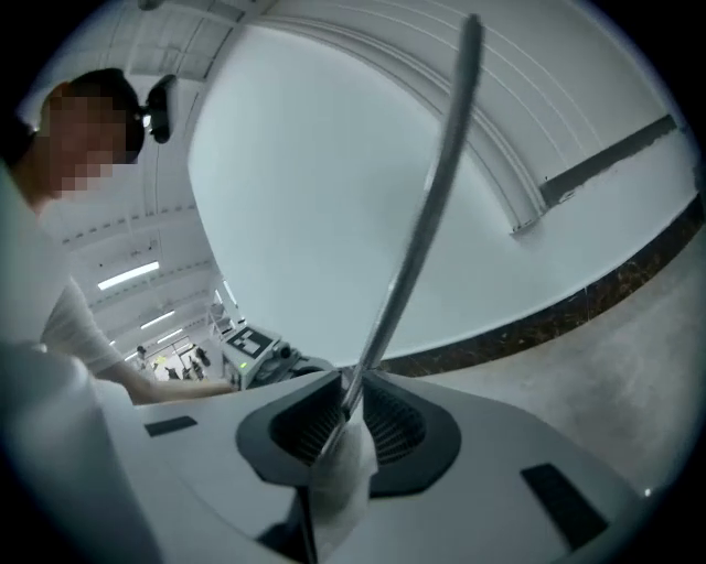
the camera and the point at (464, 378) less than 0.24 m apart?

no

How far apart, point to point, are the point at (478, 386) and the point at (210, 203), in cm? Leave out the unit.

175.1

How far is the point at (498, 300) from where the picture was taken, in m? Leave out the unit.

0.326

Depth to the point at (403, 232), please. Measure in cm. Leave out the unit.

39.7

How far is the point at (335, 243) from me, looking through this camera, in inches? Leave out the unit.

19.9

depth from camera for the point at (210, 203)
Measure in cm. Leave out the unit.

94.5

